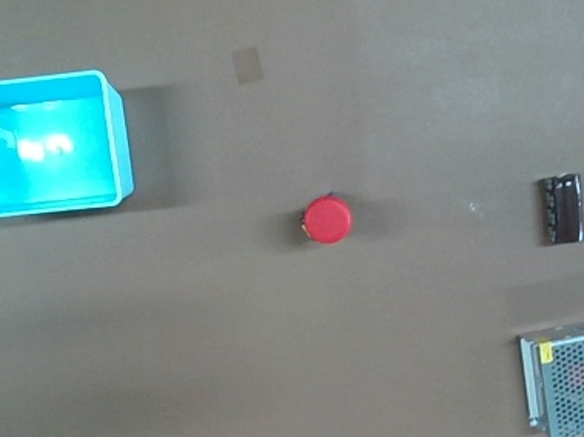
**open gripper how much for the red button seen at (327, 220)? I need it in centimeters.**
4.0 centimeters.

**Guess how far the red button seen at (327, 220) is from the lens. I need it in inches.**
19.3 inches.

